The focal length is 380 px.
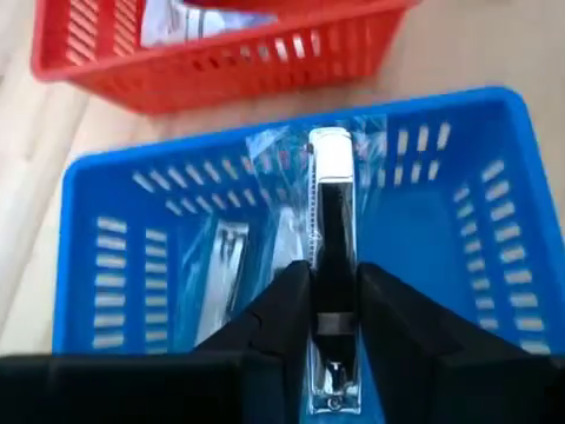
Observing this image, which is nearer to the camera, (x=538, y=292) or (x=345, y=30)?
(x=538, y=292)

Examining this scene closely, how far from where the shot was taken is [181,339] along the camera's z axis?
0.16 metres

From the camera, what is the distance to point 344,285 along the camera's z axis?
99mm

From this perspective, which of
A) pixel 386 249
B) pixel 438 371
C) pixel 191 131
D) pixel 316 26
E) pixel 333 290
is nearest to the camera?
pixel 438 371

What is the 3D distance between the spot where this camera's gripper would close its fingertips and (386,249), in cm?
5.8

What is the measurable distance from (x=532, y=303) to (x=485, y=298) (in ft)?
0.09

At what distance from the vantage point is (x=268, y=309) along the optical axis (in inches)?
2.99

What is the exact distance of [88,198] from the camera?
140 millimetres

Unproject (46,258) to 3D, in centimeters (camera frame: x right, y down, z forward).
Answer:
(-11.8, 2.3, 19.5)

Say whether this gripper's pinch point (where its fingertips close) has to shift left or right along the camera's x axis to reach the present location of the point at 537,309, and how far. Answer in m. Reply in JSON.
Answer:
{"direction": "right", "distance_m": 0.058}

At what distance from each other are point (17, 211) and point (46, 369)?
0.21 meters

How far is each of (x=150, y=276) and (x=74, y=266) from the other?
0.04 meters

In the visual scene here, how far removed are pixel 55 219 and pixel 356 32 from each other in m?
0.17

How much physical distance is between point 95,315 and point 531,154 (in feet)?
0.48

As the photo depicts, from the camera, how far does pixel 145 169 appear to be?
0.14m

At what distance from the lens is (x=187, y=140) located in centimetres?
12.7

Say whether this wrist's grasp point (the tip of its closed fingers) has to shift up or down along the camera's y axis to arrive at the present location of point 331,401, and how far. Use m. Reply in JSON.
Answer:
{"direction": "down", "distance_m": 0.029}

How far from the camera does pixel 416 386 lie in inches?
2.52

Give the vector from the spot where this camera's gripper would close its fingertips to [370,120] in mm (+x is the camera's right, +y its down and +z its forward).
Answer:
(13, -49, 11)

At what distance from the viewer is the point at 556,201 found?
15.0cm

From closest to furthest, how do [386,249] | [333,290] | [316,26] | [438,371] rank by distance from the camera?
[438,371], [333,290], [316,26], [386,249]

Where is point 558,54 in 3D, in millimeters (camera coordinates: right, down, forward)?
(124, -71, 165)

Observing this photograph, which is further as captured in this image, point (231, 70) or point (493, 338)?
point (231, 70)

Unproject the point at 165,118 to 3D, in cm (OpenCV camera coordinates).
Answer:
(-6.0, -4.8, 20.0)

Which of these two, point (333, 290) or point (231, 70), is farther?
point (231, 70)

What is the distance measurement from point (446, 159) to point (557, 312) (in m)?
0.07

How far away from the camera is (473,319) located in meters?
0.14
